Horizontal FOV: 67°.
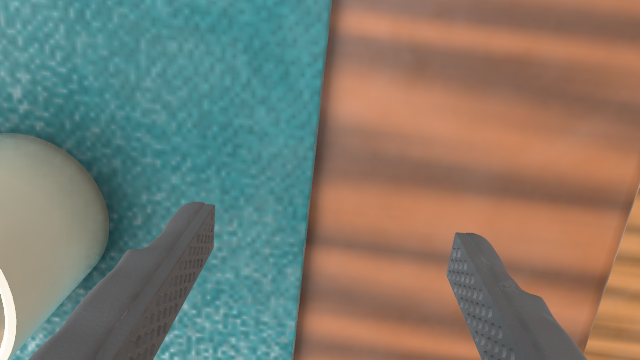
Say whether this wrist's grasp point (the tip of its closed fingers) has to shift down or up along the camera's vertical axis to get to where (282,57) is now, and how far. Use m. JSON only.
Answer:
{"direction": "up", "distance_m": 0.076}

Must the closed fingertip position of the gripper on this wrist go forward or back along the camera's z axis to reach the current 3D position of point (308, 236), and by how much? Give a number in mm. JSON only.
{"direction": "forward", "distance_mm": 94}

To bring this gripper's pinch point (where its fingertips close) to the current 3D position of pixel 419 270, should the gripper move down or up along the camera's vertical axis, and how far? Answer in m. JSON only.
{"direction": "down", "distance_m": 0.029}

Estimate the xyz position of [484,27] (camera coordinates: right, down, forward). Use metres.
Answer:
(0.076, -0.070, 0.225)

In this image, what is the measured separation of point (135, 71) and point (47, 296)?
0.344 ft

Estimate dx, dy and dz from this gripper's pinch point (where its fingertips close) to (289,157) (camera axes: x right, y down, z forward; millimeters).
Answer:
(-19, -32, 70)

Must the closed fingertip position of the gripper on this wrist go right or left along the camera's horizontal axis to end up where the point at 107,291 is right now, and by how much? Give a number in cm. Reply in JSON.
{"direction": "left", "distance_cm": 5.1}

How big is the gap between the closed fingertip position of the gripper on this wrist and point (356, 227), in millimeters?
93

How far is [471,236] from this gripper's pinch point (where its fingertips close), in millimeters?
46

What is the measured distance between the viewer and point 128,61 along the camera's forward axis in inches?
8.87

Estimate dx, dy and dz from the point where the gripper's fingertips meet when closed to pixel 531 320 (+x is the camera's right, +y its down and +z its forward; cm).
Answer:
(4.6, 1.3, -5.1)

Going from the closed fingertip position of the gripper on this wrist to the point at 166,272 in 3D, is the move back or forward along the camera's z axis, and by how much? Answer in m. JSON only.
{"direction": "back", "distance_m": 0.047}

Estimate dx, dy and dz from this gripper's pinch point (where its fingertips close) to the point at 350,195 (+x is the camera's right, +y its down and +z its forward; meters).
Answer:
(0.012, -0.013, 0.086)

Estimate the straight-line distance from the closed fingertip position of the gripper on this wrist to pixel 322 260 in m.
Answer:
0.101

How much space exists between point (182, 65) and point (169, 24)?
0.019 m

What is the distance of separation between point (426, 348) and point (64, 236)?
199 mm

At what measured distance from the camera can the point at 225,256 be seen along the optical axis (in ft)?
0.838

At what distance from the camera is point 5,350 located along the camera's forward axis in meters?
0.180

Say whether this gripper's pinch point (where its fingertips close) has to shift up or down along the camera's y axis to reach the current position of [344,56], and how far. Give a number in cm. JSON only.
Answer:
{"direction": "up", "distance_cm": 7.9}

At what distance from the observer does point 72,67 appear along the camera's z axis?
227mm
